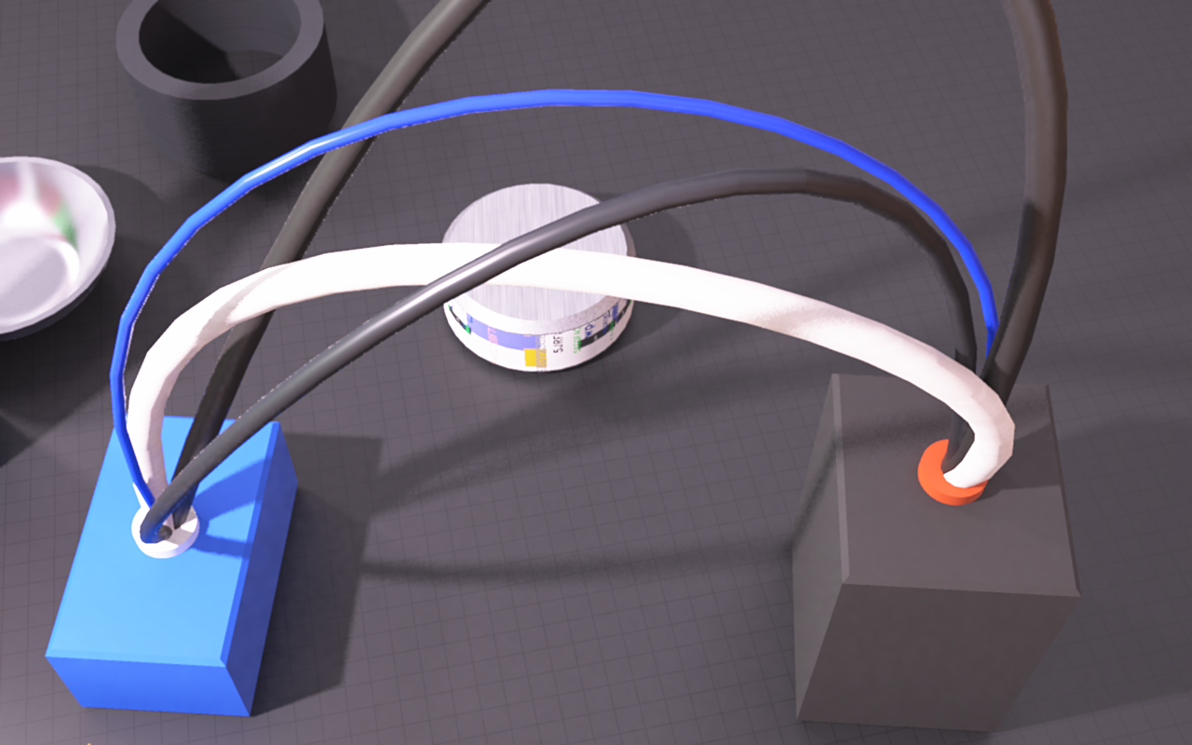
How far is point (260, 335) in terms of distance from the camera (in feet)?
1.517

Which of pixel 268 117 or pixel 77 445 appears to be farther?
pixel 268 117

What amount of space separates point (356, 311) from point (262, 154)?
0.102 meters

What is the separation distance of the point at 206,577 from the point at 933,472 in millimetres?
255

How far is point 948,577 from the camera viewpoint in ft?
1.435

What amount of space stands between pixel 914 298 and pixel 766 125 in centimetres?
30.4

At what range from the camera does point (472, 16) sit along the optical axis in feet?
1.232

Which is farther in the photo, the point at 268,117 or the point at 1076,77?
the point at 1076,77

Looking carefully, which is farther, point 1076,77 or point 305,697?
point 1076,77

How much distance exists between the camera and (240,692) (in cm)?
51.2

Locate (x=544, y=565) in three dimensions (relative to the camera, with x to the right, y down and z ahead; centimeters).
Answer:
(-2.1, 7.7, 56.6)

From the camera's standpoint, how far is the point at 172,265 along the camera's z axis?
0.653 meters

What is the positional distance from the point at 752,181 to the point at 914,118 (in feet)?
1.409

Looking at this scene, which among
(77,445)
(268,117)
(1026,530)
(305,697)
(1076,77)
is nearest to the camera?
(1026,530)

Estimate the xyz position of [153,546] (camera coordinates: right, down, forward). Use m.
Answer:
(-0.158, 0.062, 0.509)

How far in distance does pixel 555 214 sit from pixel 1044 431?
245 millimetres

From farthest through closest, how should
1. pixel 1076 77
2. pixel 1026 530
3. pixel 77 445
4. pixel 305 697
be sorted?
pixel 1076 77
pixel 77 445
pixel 305 697
pixel 1026 530

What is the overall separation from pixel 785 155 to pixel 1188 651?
29.3 centimetres

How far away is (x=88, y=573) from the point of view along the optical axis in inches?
20.01

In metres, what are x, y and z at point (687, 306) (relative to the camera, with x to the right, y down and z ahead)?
(0.024, -0.017, 0.378)

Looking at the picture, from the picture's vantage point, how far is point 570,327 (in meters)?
0.596

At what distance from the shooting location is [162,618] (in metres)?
0.498

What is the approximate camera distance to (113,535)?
1.697 feet
